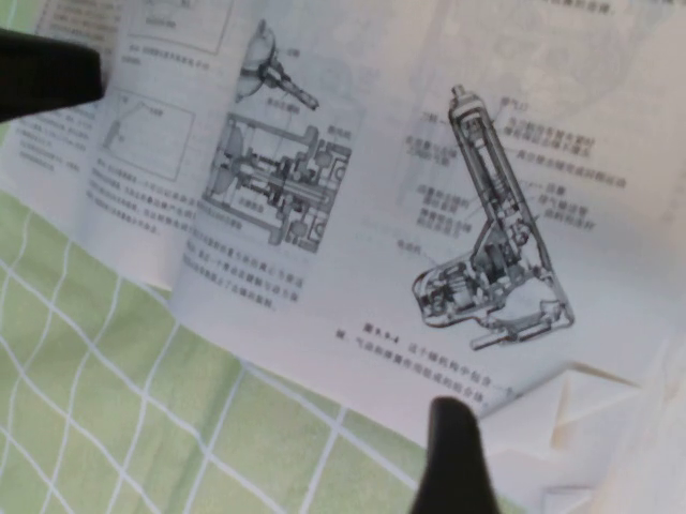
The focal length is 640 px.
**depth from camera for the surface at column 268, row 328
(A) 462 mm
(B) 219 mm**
B

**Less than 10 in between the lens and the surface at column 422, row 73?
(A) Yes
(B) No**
A

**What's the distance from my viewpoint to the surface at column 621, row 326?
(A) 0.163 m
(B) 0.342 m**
A

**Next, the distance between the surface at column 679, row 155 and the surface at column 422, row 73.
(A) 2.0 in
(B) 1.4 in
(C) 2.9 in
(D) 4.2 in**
C

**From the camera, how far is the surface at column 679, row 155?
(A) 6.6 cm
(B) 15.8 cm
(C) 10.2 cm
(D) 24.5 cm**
B

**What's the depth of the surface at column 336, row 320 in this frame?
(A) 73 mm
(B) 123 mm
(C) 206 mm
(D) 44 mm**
C

